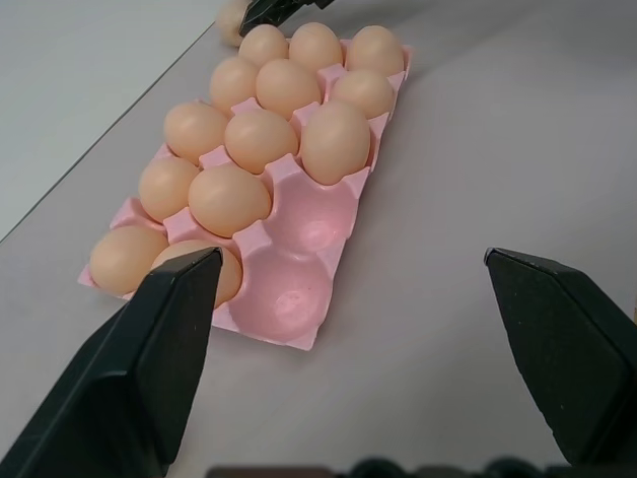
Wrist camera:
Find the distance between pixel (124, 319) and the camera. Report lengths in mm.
66 millimeters
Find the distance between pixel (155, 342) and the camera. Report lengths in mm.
64 millimeters
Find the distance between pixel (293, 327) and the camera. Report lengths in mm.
195 millimeters
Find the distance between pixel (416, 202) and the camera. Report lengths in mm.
236 millimeters
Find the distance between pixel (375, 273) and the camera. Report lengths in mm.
214 millimeters
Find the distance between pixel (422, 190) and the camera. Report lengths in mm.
240 millimeters
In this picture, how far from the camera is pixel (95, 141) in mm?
323 millimeters
